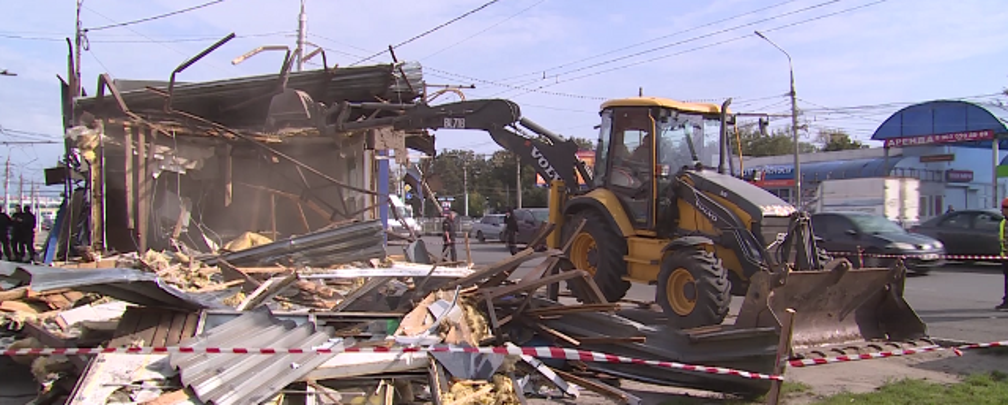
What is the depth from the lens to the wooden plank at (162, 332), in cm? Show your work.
Edge pixels: (167, 312), (159, 347)
Actual span across the view ≈ 28.1 cm
Span in pixels = √((167 − 159)² + (347 − 312)²) = 36 px
Focal length ≈ 700 px
Distance = focal length × actual span ÷ span in pixels = 700 × 28.1 ÷ 36 = 546.4 cm
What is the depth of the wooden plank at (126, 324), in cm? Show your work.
Edge pixels: (139, 307), (118, 347)
Actual span across the view ≈ 35.0 cm
Span in pixels = √((139 − 118)² + (347 − 307)²) = 45 px
Distance = focal length × actual span ÷ span in pixels = 700 × 35.0 ÷ 45 = 544.4 cm
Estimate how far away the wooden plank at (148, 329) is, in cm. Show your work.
Edge pixels: (148, 307), (148, 346)
Actual span across the view ≈ 30.7 cm
Span in pixels = 346 − 307 = 39 px
Distance = focal length × actual span ÷ span in pixels = 700 × 30.7 ÷ 39 = 551.0 cm
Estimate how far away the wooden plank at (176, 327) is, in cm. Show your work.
Edge pixels: (174, 312), (174, 345)
Actual span across the view ≈ 25.9 cm
Span in pixels = 345 − 312 = 33 px
Distance = focal length × actual span ÷ span in pixels = 700 × 25.9 ÷ 33 = 549.4 cm
